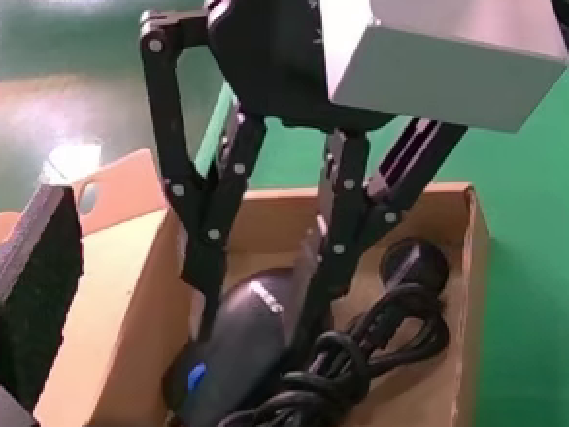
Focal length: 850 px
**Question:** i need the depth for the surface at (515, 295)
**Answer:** It's 17.3 in away.

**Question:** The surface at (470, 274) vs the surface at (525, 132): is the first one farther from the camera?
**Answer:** nope

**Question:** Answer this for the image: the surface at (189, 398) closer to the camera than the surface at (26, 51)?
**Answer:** yep

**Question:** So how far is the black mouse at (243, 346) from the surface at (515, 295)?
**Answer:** Approximately 5.6 in.

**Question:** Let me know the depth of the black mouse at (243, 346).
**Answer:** Its depth is about 17.3 in.

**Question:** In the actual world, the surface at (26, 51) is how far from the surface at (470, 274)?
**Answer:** I'd say 80.3 in.

